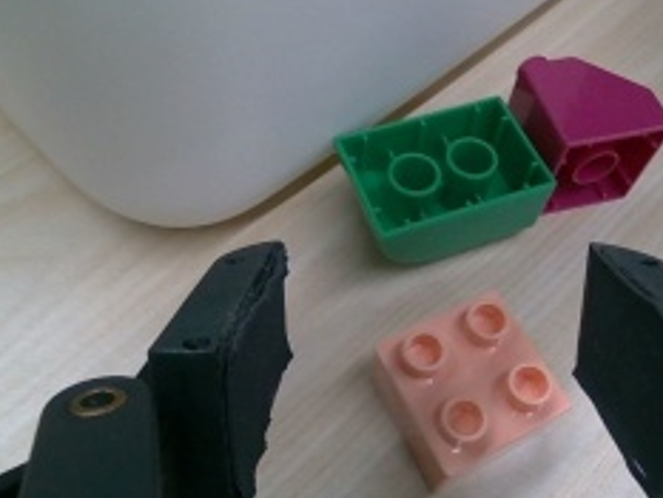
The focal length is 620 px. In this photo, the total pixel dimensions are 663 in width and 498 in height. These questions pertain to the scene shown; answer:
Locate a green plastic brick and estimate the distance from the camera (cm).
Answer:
(445, 180), 15.7 cm

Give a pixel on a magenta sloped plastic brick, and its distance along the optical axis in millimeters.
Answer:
[593, 132], 148 millimeters

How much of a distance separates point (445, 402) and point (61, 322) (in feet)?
0.313

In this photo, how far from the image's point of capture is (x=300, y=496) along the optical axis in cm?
13.5

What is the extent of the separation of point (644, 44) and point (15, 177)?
207 millimetres

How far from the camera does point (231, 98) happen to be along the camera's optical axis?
0.412 feet

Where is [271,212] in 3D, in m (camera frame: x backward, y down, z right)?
(-0.173, -0.010, -0.016)

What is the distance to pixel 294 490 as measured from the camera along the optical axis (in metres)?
0.136

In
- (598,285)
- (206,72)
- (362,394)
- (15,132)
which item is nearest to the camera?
(598,285)

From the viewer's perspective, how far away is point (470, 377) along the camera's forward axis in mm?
129

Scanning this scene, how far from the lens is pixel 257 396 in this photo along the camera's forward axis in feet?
0.283

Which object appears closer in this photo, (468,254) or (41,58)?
(41,58)

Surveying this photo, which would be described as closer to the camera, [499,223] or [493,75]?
[499,223]

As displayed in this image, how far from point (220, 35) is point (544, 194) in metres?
0.085

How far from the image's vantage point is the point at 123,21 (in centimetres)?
10.6

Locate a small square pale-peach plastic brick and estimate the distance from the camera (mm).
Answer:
[470,388], 127 mm

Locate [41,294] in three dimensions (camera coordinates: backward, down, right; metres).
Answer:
(-0.161, 0.012, -0.072)

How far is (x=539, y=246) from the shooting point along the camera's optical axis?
0.168m

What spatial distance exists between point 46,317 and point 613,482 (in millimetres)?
141

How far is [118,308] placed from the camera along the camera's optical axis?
158 millimetres
